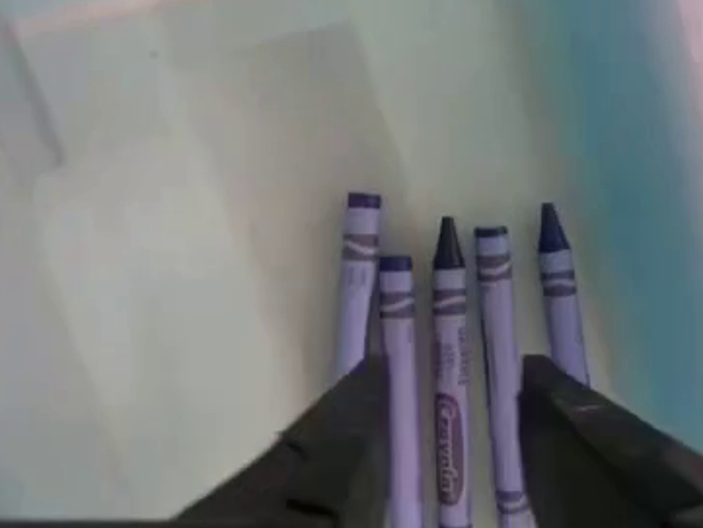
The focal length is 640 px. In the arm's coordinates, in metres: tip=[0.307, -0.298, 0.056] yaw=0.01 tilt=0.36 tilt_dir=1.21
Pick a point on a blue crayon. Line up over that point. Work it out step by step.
Blue crayon: at (495, 265)
Spot straight below the gripper: (421, 351)
Gap right in the picture ≈ 0.017 m
Gap up in the picture ≈ 0.022 m
Picture right, in the arm's axes = (cos(yaw), sin(yaw)) = (cos(0.01), sin(0.01)) = (1.000, 0.010)
Picture up, in the arm's axes = (-sin(yaw), cos(yaw)) = (-0.010, 1.000)
Move = gap right × picture right + gap up × picture up = 0.017 × (1.000, 0.010) + 0.022 × (-0.010, 1.000) = (0.017, 0.022) m
Goal = tip + move = (0.307, -0.298) + (0.017, 0.022) = (0.324, -0.276) m
Distance to move = √(0.017² + 0.022²) = 0.028 m
Lined up already (within 0.02 m)? 0.028 ≥ 0.02, so no
